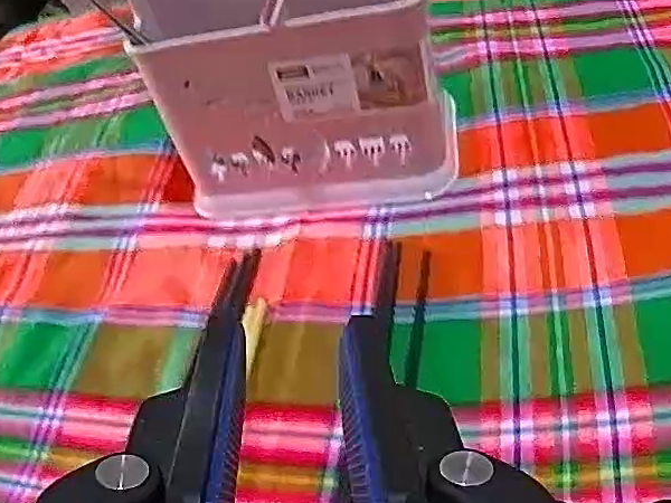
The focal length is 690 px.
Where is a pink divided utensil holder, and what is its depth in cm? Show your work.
Position in the image: (293, 84)
Opposite edges: (146, 84), (428, 32)
Apparent span = √((428 - 146)² + (84 - 32)²) = 287 px
Physical span ≈ 13.9 cm
Depth = focal length × physical span / apparent span = 690 × 13.9 / 287 = 33.4 cm
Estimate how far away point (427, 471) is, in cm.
8.0
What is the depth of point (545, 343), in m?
0.258
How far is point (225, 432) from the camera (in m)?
0.089
